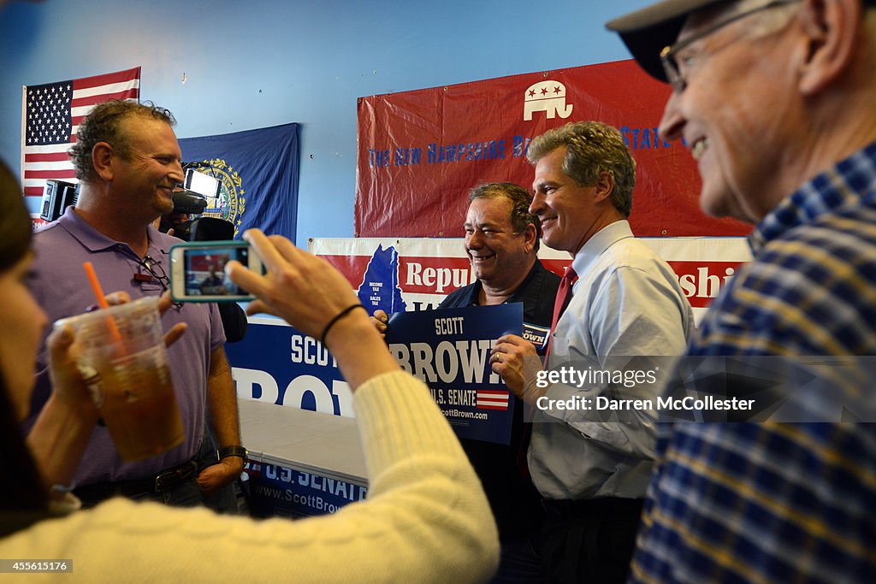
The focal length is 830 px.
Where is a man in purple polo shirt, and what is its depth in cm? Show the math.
Position in the image: (141, 269)
Opposite edges: (99, 105), (183, 504)
Size in the image = √((183 − 99)² + (504 − 105)²) = 408 px
Physical size ≈ 72.7 cm
Distance = focal length × physical size ÷ size in the image = 830 × 72.7 ÷ 408 = 147.9 cm
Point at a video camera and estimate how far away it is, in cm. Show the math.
Position in the image: (196, 205)
Opposite edges: (192, 162), (198, 241)
Size in the image = √((198 − 192)² + (241 − 162)²) = 79 px
Physical size ≈ 21.3 cm
Distance = focal length × physical size ÷ size in the image = 830 × 21.3 ÷ 79 = 223.8 cm
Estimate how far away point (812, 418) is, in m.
0.601
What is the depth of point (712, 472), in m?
0.614
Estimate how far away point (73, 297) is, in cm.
131.5
